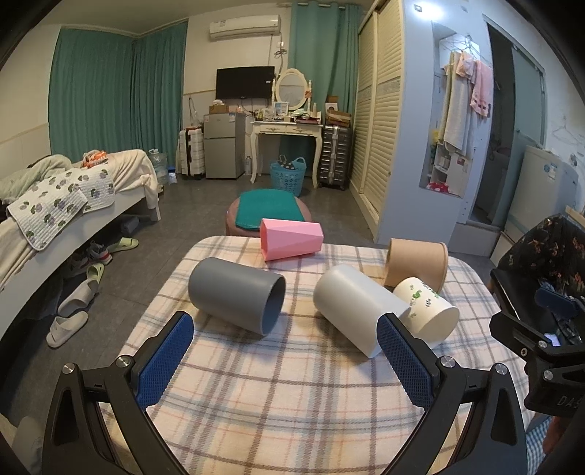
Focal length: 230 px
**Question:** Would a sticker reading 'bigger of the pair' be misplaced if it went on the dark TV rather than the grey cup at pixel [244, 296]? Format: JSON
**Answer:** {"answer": "no"}

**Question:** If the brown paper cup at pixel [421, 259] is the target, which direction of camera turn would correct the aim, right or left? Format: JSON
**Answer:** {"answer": "right"}

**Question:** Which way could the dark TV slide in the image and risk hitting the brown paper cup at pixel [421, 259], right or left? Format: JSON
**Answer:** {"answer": "right"}

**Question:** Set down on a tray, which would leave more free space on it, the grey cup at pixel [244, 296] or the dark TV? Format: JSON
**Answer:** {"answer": "the grey cup"}

